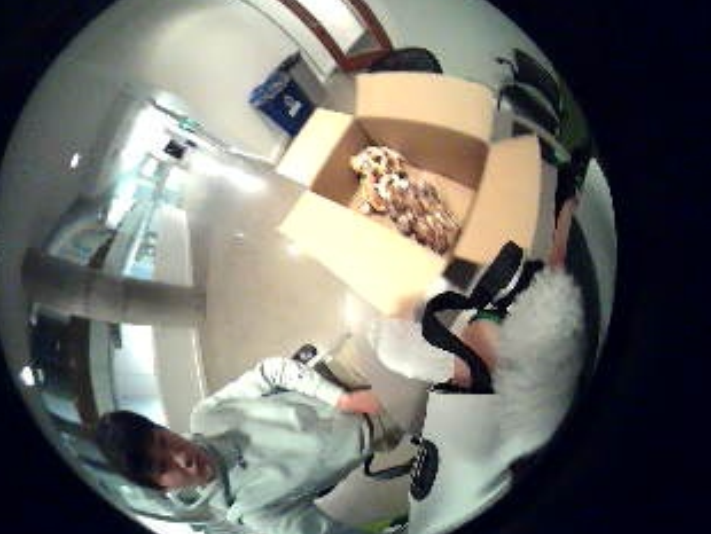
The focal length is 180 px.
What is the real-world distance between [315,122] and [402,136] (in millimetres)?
194

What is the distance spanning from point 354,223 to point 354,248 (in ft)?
0.13

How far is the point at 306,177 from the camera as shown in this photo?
32.2cm

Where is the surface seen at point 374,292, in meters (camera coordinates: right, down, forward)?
(0.027, 0.034, 0.243)

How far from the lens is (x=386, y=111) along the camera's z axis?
0.27 meters

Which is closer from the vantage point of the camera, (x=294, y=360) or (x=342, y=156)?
(x=342, y=156)

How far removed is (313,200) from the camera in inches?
12.30

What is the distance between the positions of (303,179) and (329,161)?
66 millimetres

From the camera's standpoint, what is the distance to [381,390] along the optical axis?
1.154 ft

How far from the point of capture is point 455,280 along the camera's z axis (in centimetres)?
34.5

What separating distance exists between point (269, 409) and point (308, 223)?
1.691ft

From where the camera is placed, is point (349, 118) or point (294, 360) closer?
point (349, 118)

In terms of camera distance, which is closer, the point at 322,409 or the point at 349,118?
the point at 349,118

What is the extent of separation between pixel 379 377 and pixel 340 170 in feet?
1.52

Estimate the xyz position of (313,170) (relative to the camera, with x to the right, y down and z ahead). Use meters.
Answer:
(-0.078, -0.195, 0.321)

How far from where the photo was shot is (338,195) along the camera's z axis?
40.6 centimetres

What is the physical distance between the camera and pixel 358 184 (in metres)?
0.44

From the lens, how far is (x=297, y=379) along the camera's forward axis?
0.48 m

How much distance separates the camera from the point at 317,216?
300 millimetres

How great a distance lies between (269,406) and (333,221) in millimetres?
530

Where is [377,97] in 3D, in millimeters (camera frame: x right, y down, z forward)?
(64, -327, 261)
